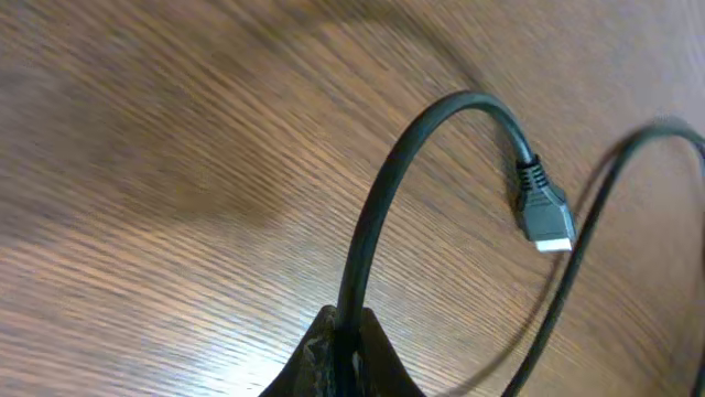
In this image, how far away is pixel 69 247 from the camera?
0.295ft

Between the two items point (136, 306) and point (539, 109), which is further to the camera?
point (539, 109)

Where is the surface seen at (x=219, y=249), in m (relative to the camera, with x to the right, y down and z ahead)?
(-0.040, 0.015, 0.107)

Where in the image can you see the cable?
(380, 199)

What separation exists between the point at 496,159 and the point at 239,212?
108 millimetres

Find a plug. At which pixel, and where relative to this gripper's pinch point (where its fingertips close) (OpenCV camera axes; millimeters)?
(542, 215), offset (87, -26, 67)

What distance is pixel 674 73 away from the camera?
0.684ft

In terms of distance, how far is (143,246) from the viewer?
0.321 feet

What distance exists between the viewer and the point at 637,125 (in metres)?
0.200

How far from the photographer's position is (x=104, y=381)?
100 millimetres

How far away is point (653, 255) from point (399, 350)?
0.208 metres

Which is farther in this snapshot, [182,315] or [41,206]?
[182,315]

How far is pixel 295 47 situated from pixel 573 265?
18.5cm

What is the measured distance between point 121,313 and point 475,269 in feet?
0.442

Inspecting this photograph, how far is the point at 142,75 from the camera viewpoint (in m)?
0.090

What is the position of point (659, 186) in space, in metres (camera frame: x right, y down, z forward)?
(0.195, -0.008, 0.226)

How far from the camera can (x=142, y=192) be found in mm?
95

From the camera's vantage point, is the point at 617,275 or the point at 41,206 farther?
the point at 617,275

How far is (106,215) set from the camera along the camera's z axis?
0.303 feet
